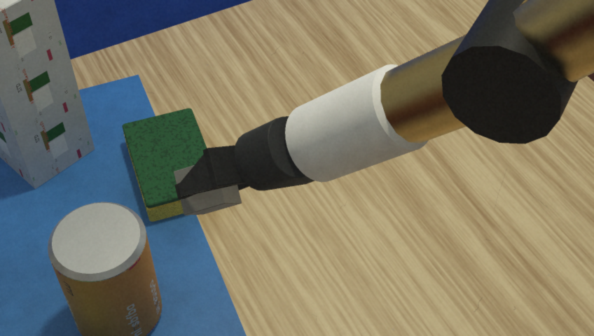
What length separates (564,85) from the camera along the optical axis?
1.119 ft

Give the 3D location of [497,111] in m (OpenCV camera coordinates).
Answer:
(0.091, -0.026, 0.361)

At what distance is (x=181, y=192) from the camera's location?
20.60 inches

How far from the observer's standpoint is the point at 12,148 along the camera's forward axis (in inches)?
29.36

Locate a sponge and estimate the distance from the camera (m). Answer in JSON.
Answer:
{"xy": [162, 157], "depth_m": 0.766}

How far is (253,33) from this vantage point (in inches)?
36.64

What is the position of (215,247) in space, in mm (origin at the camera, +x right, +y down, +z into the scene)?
(-75, 73, 732)

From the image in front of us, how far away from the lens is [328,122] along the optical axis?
0.431 m

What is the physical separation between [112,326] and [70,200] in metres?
0.178

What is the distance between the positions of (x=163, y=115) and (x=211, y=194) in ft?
0.954

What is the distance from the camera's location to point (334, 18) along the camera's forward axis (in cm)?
95.0

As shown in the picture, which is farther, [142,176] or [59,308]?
[142,176]

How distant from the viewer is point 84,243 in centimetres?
59.9

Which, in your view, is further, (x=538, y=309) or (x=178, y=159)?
(x=178, y=159)

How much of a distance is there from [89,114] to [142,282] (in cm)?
28.4

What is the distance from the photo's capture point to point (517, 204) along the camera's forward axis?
30.22 inches

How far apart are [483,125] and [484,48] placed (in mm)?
44

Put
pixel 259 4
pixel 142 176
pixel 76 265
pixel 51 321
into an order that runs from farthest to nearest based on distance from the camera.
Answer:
pixel 259 4, pixel 142 176, pixel 51 321, pixel 76 265
